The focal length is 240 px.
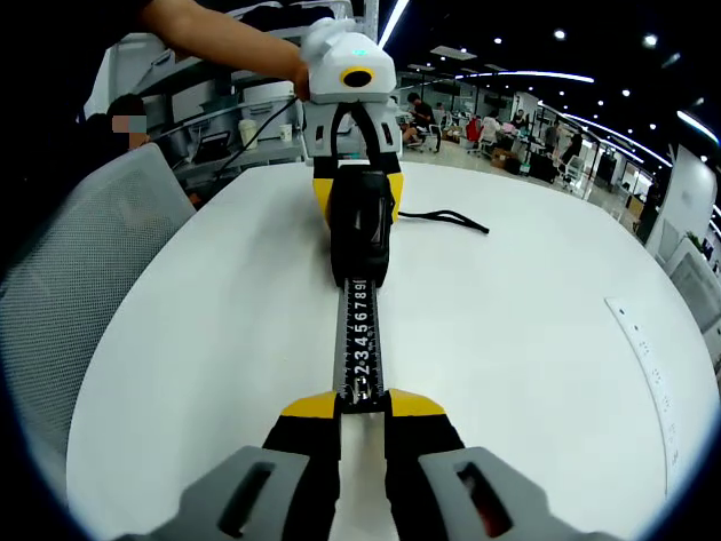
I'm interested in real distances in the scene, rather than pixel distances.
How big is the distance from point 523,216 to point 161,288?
0.506 meters

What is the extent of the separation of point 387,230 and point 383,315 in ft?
0.201

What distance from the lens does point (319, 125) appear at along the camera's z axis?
19.1 centimetres

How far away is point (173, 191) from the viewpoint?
29.0cm

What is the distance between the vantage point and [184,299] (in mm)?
179

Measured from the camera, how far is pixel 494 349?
14.9cm

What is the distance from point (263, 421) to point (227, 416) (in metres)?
0.024

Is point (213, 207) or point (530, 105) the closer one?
point (213, 207)

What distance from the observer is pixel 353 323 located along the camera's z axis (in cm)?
15.3

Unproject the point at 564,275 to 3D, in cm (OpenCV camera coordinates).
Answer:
(24.6, 0.3, 21.6)

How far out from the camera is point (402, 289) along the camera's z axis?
195mm

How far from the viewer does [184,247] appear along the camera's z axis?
245 mm

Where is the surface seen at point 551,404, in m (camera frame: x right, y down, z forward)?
(0.131, 0.091, 0.108)

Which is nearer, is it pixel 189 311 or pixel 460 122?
pixel 189 311

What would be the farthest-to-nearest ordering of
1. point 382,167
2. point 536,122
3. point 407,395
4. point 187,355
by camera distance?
point 536,122 > point 382,167 > point 187,355 > point 407,395

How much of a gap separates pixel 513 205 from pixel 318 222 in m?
0.341

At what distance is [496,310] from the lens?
0.581ft
